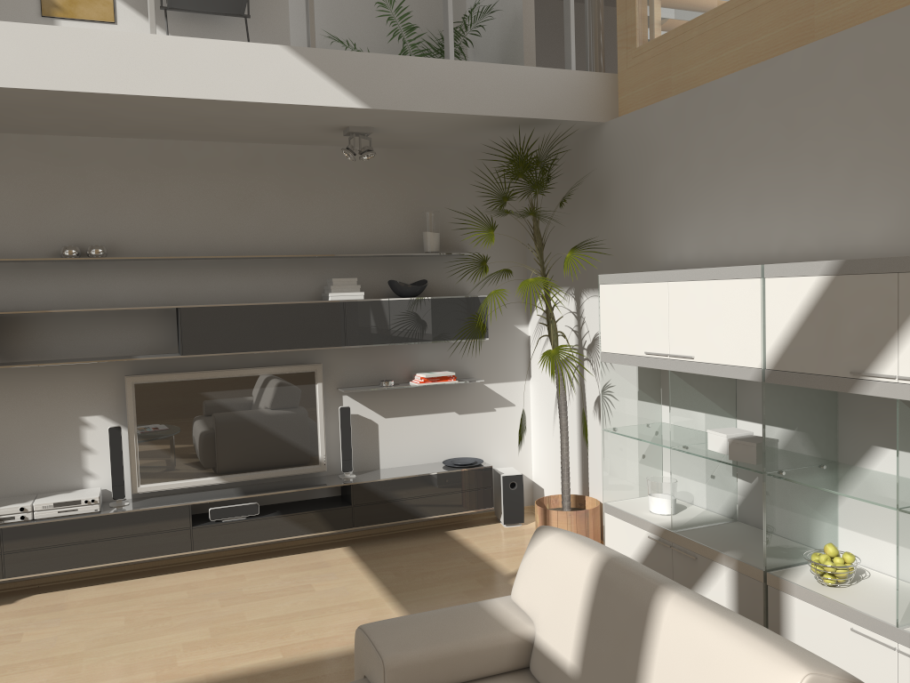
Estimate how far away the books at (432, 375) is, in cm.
553.6
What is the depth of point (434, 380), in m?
5.544
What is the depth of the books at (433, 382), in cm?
554.8
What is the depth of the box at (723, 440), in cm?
364.8
